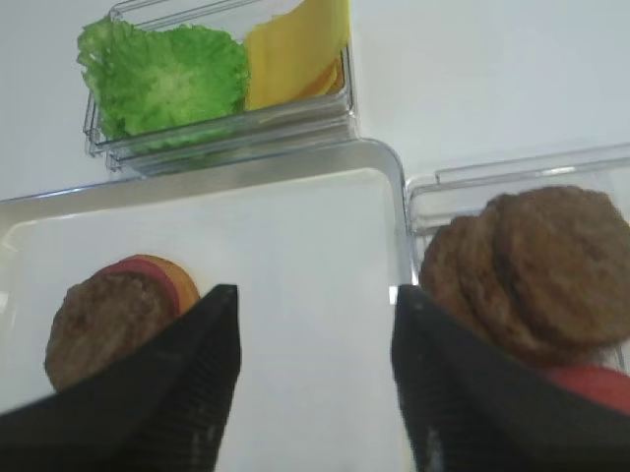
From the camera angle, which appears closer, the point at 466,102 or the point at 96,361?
the point at 96,361

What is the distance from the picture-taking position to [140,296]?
321mm

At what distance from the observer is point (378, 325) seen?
1.022ft

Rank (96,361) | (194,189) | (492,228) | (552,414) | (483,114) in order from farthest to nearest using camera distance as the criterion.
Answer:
(194,189)
(483,114)
(96,361)
(492,228)
(552,414)

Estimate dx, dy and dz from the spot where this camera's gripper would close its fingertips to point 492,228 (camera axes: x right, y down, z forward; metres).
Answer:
(0.095, -0.021, 0.138)

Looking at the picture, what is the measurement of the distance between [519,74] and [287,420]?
29.0cm

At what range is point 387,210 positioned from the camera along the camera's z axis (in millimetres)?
338

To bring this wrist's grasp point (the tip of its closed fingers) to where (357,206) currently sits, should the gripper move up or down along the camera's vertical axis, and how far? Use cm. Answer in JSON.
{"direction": "up", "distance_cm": 3.5}

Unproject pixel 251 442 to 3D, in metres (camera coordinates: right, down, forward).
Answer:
(-0.042, 0.140, 0.306)

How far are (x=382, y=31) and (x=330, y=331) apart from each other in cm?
24.9

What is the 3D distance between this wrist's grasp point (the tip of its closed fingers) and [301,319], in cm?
20.8

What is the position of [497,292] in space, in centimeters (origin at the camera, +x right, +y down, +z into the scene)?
(9.2, 3.6, 24.6)

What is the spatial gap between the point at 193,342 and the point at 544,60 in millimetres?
353

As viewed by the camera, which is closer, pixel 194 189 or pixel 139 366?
pixel 139 366

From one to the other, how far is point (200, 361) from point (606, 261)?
0.24m

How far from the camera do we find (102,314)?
324mm

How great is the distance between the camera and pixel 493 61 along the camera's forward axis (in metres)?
0.36

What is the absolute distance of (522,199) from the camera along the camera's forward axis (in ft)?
0.85

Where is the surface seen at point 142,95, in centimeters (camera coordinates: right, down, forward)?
(-13.4, -9.6, 36.8)

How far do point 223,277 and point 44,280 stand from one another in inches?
6.32

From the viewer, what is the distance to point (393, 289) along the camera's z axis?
0.32 meters

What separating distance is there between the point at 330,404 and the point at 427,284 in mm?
104

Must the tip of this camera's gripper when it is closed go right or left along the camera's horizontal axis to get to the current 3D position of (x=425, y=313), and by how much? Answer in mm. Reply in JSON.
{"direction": "right", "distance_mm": 23}

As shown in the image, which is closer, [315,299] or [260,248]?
[315,299]

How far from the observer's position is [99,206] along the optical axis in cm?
40.5

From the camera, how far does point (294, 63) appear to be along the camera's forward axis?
0.35m

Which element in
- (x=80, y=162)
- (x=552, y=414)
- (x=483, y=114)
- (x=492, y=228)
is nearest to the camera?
(x=552, y=414)
